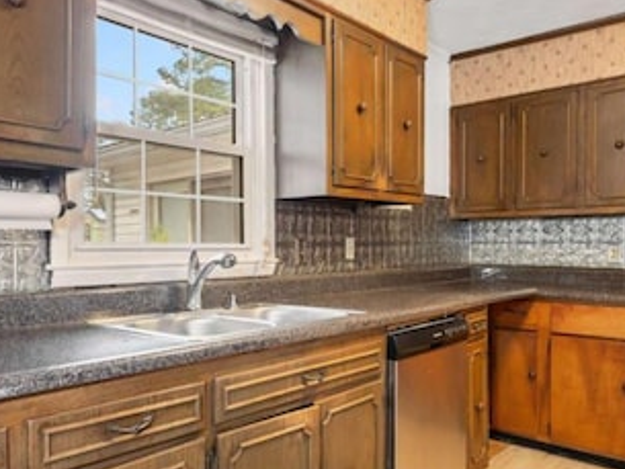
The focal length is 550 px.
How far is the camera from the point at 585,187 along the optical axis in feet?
11.9

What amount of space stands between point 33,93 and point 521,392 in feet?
10.2

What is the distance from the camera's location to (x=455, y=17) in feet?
11.6

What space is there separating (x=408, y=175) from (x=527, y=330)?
1227 mm

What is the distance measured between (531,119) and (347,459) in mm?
2787

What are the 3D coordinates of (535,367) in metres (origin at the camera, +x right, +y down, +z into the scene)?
(1.25, 0.77, 3.36)

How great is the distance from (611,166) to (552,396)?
55.0 inches

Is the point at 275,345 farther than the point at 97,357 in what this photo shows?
Yes

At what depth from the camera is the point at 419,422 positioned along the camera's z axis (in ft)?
7.21

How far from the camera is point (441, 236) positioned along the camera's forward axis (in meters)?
3.97

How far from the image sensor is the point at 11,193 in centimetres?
142

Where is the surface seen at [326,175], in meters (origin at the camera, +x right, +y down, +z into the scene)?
(0.04, -0.26, 2.44)

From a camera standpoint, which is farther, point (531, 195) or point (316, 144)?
point (531, 195)

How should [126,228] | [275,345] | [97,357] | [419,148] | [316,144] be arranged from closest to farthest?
[97,357], [275,345], [126,228], [316,144], [419,148]

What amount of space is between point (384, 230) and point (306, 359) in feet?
5.72

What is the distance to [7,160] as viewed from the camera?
131cm

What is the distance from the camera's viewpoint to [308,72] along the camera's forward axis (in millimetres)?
2510

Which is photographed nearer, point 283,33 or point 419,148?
point 283,33

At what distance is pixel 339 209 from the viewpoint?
298cm

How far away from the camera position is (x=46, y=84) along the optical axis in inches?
52.8

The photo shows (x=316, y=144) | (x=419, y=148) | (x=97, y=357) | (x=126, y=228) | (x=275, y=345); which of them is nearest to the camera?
(x=97, y=357)

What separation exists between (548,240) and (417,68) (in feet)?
5.49

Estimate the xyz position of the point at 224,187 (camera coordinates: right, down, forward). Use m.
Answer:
(-0.42, -0.22, 2.50)
